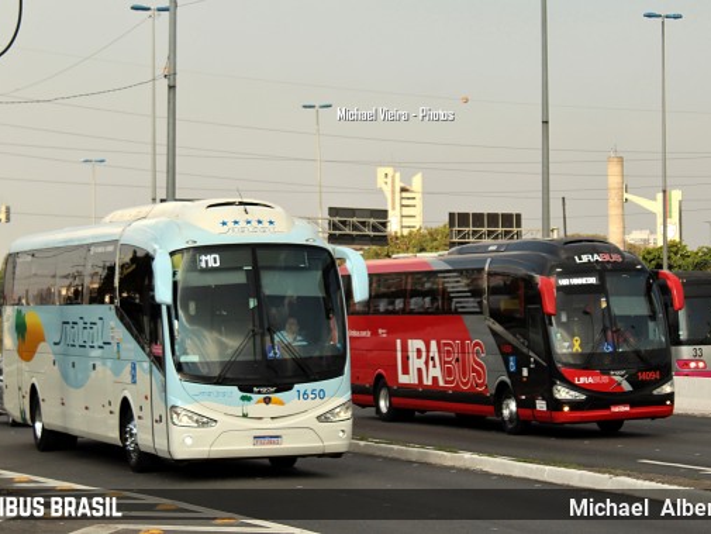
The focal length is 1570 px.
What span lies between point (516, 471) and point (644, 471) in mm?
1848

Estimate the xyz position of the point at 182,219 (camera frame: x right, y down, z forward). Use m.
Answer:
(-2.16, -0.60, 19.57)

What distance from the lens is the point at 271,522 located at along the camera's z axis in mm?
14330

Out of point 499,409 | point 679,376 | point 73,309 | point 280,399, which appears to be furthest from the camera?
point 679,376

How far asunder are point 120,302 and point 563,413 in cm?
886

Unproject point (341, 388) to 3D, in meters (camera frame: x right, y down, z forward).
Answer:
(-0.17, 1.48, 19.09)

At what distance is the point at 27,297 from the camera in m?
25.9

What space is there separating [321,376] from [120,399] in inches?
132

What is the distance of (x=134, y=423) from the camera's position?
797 inches

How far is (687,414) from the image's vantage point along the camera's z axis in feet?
115

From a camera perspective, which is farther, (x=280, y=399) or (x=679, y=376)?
(x=679, y=376)

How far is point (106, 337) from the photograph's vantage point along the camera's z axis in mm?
21617

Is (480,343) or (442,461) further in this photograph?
(480,343)

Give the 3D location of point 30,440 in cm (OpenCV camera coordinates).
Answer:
(-585, 311, 2819)

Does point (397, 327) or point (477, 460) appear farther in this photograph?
point (397, 327)

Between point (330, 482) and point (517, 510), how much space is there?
370 centimetres

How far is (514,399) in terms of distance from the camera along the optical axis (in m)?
27.9

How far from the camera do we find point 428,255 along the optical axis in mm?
32403

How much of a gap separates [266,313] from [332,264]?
1.21 metres

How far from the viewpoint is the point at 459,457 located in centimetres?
2045

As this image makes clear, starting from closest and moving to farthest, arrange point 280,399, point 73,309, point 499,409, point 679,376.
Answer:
point 280,399
point 73,309
point 499,409
point 679,376

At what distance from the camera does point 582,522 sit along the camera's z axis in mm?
14409

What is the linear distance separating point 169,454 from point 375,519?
15.2ft
